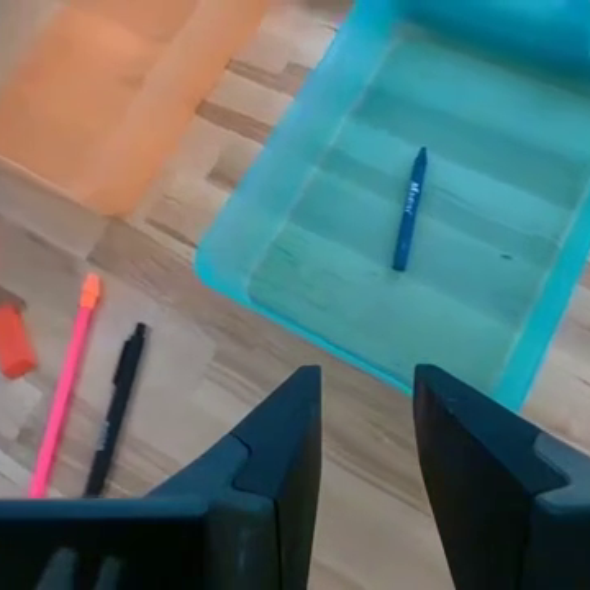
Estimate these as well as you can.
The gripper is lined up with the teal bin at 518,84 once it moves 13 centimetres right and 7 centimetres up.
Relative to the end effector, the black pen at 128,361 falls on the left.
Seen from the camera, the black pen at 128,361 lies at a depth of 34 centimetres.
